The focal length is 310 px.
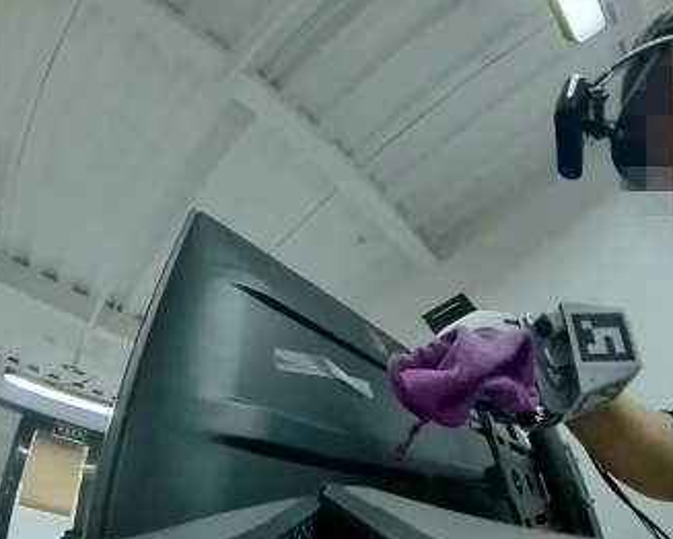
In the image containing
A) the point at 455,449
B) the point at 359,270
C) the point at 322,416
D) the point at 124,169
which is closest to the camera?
the point at 322,416

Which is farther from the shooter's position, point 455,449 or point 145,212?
point 145,212

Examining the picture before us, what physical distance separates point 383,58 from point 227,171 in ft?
2.844

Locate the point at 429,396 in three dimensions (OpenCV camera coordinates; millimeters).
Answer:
(66, 87, 201)

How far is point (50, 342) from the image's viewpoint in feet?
6.185

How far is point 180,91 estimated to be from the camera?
1238 mm

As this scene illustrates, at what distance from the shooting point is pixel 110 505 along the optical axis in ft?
0.334

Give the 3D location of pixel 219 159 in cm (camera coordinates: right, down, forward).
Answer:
(-54.9, -54.4, 144.9)

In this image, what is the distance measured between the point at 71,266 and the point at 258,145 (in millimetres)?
1430

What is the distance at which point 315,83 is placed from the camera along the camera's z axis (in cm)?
130.8

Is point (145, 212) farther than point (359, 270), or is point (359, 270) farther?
point (359, 270)

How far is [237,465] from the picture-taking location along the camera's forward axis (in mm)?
153

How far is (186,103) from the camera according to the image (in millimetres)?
1274

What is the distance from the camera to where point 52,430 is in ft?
7.208

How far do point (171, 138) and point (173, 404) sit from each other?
1.537 metres

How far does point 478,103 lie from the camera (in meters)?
1.410

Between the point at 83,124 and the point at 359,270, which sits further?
the point at 359,270

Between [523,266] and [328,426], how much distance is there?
1.520 meters

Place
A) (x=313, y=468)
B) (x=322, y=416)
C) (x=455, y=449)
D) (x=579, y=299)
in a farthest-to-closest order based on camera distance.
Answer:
(x=579, y=299) > (x=455, y=449) > (x=322, y=416) > (x=313, y=468)

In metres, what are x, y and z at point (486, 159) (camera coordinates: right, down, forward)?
(0.785, -0.605, 1.590)

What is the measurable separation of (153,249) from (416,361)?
1841 millimetres

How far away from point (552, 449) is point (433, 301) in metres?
1.351

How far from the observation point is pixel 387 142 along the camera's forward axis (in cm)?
150.3
